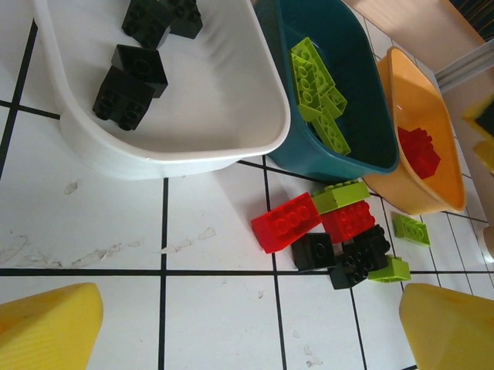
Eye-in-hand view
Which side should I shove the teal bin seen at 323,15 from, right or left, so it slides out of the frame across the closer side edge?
left

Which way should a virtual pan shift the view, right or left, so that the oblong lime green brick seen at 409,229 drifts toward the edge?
left

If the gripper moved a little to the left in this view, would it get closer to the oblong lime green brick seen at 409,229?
no

